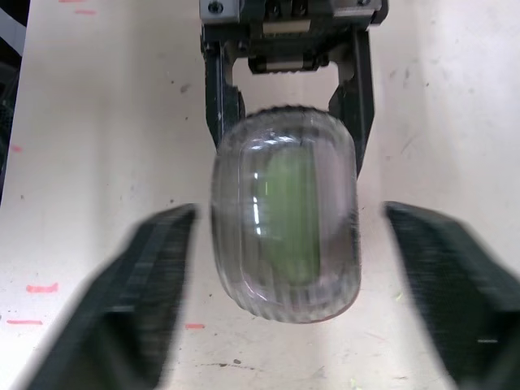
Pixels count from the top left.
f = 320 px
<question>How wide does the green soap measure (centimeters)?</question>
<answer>1.4cm</answer>
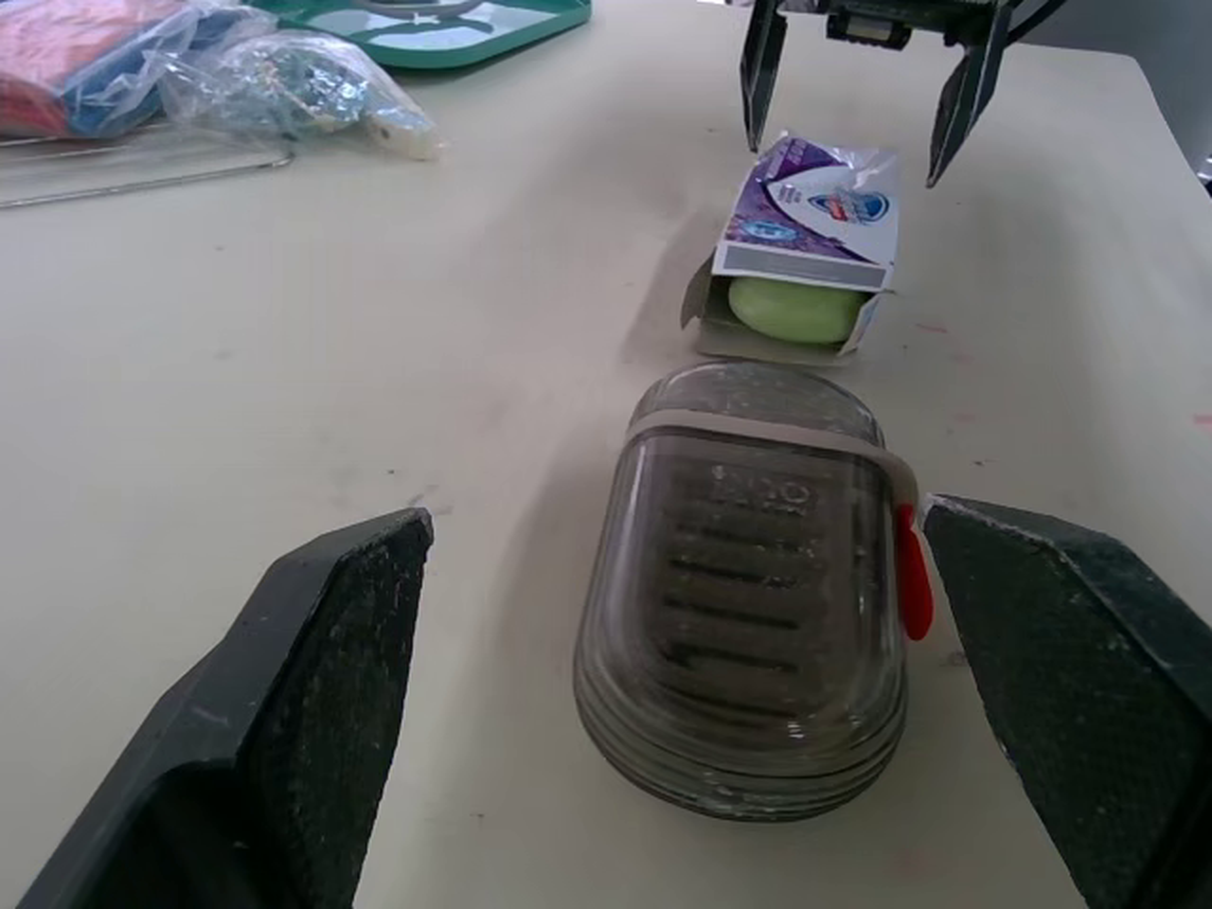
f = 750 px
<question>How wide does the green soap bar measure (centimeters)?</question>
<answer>2.0cm</answer>
